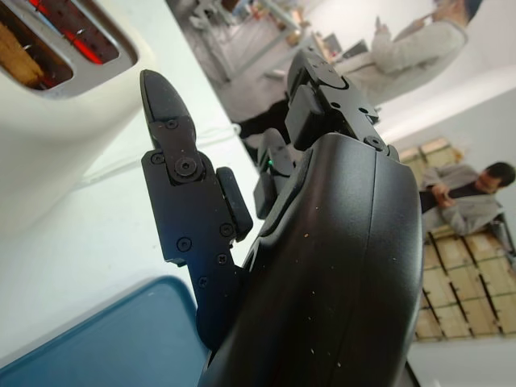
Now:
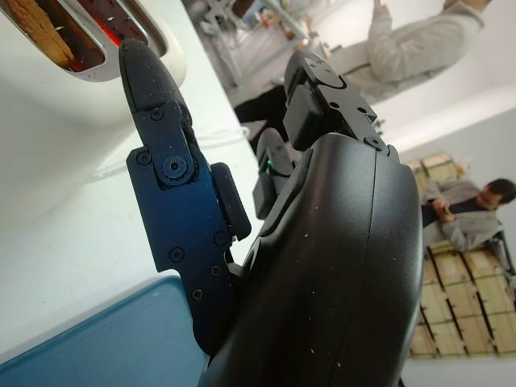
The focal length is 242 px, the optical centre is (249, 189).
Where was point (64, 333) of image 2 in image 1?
[62, 336]
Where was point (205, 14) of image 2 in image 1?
[193, 8]
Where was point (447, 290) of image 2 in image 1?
[449, 274]
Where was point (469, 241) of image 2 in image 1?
[469, 225]
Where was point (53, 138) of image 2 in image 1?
[28, 153]
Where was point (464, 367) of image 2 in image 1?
[470, 348]
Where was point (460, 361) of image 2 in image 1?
[466, 343]
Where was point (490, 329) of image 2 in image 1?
[494, 310]
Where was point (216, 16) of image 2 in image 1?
[205, 10]
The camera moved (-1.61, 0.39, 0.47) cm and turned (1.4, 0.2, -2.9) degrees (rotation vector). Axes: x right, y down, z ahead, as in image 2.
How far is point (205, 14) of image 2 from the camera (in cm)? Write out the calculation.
In image 1: (193, 8)
Lens distortion: small
Corrected for the turn = (193, 8) rotated by (-1.4, -0.2, 2.9) degrees = (202, 14)
Disparity in x = 202 − 205 = -3 px, too small to triangulate
Depth ≈ 194.2 cm
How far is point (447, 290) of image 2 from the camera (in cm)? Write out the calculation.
In image 1: (449, 274)
Lens distortion: small
Corrected for the turn = (449, 274) rotated by (-1.4, -0.2, 2.9) degrees = (445, 291)
Disparity in x = 445 − 447 = -2 px, too small to triangulate
Depth ≈ 272.2 cm
